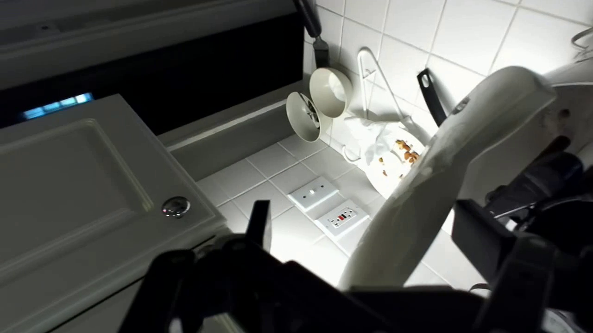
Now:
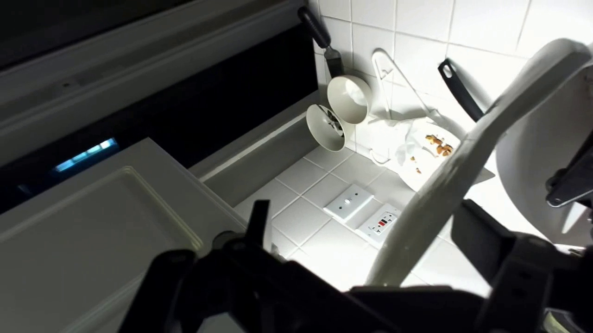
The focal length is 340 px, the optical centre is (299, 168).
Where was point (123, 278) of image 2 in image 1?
[66, 229]
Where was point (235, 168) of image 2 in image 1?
[207, 142]
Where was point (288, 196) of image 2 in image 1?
[256, 178]
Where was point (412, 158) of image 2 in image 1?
[380, 159]
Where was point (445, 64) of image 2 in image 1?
[424, 74]
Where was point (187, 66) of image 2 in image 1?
[177, 32]
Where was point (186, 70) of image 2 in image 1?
[175, 36]
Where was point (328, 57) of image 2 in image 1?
[316, 47]
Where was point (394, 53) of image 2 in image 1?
[379, 55]
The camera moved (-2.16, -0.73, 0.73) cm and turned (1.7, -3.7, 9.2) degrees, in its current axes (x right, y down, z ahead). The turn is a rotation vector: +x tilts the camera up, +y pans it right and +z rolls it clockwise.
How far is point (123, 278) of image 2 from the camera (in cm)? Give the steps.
Same point in image 1: (66, 229)
Lens distortion: small
Without the rotation = (66, 229) rotated by (-1.7, 3.7, -9.2) degrees = (108, 270)
Parallax in x = 108 - 123 = -15 px
Pixels from centre = 108 - 299 = -191 px
Depth = (focal length × move right - pixels from centre × move ahead) / parallax = (340 × (-2.16) - (-191) × 0.73) / (-15) = (-734.4 - (-139.43)) / (-15) = -594.97 / (-15) = 39.7 cm
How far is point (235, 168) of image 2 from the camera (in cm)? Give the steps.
Same point in image 1: (207, 142)
Lens distortion: small
Without the rotation = (207, 142) rotated by (-1.7, 3.7, -9.2) degrees = (228, 165)
Parallax in x = 228 - 235 = -7 px, too small to triangulate
Depth ≈ 100.1 cm
